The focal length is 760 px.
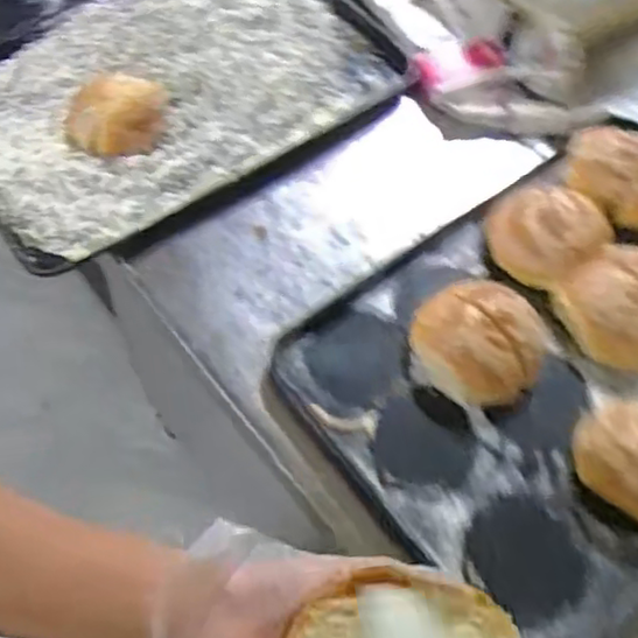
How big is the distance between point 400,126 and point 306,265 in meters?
0.234

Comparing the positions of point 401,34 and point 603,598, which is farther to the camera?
point 401,34

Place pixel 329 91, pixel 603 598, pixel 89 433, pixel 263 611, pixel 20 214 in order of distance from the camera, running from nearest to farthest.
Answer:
pixel 263 611 < pixel 603 598 < pixel 20 214 < pixel 329 91 < pixel 89 433

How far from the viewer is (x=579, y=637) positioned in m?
0.735

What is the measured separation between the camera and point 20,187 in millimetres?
868

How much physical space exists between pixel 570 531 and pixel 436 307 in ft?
0.783

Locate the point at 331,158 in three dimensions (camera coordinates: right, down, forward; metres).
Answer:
(0.016, -0.203, 0.950)

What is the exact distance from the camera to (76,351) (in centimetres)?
156.2

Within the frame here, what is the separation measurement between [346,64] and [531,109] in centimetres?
24.6

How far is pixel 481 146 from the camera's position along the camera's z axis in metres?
1.024

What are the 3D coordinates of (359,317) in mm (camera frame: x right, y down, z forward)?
(43, -3, 869)

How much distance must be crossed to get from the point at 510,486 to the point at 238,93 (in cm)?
56.8

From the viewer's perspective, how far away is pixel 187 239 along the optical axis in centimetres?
88.6

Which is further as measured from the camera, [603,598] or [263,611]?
[603,598]

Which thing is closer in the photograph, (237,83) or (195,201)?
(195,201)

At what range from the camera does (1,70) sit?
956mm

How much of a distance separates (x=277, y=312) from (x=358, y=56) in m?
0.407

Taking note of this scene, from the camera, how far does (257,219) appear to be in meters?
0.914

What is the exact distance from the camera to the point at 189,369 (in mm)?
1521

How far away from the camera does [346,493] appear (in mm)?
791

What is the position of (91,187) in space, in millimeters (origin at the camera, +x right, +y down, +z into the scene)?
(-272, -157, 870)

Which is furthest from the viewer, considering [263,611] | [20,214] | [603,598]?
[20,214]

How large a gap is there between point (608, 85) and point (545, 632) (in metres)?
0.702
